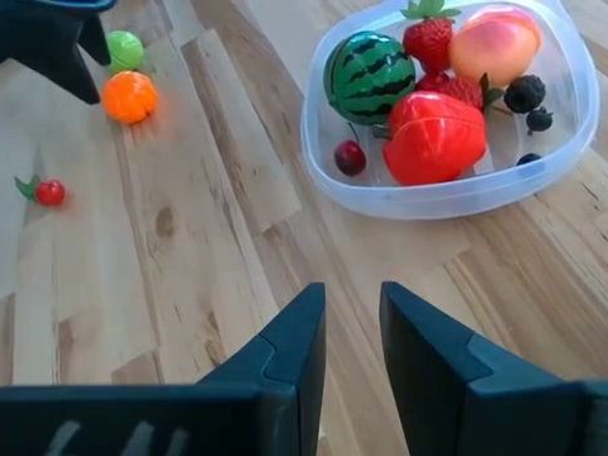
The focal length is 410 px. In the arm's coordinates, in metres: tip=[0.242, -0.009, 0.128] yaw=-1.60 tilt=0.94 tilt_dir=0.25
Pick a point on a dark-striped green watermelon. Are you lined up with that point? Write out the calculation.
Dark-striped green watermelon: at (370, 67)
Where the gripper would land if lowered vertically: (425, 388)
Gap right in the image ≈ -0.005 m
Gap up in the image ≈ 0.196 m
Image right, in the arm's axes = (cos(yaw), sin(yaw)) = (cos(-1.60), sin(-1.60)) = (-0.029, -1.000)
Image up, in the arm's axes = (-sin(yaw), cos(yaw)) = (1.000, -0.029)
Move = gap right × image right + gap up × image up = -0.005 × (-0.029, -1.000) + 0.196 × (1.000, -0.029) = (0.196, -0.001) m
Goal = tip + move = (0.242, -0.009) + (0.196, -0.001) = (0.438, -0.010) m
Distance to move = √(0.196² + (-0.001)²) = 0.196 m
Lined up (within 0.02 m)? 0.196 ≥ 0.02, so no
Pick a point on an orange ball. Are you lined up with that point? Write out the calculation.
Orange ball: at (128, 93)
Where the gripper would land if lowered vertically: (425, 388)
Gap right in the image ≈ -0.254 m
Gap up in the image ≈ 0.289 m
Image right, in the arm's axes = (cos(yaw), sin(yaw)) = (cos(-1.60), sin(-1.60)) = (-0.029, -1.000)
Image up, in the arm's axes = (-sin(yaw), cos(yaw)) = (1.000, -0.029)
Move = gap right × image right + gap up × image up = -0.254 × (-0.029, -1.000) + 0.289 × (1.000, -0.029) = (0.296, 0.246) m
Goal = tip + move = (0.242, -0.009) + (0.296, 0.246) = (0.538, 0.237) m
Distance to move = √(0.296² + 0.246²) = 0.385 m
Lined up (within 0.02 m)? 0.385 ≥ 0.02, so no
